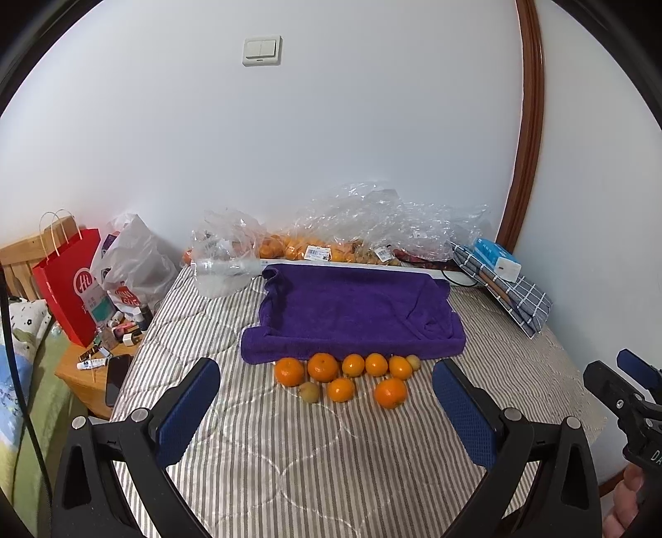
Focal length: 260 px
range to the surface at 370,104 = 20 in
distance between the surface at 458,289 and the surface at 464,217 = 9 in
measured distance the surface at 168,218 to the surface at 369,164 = 22 in
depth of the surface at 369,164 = 23 in
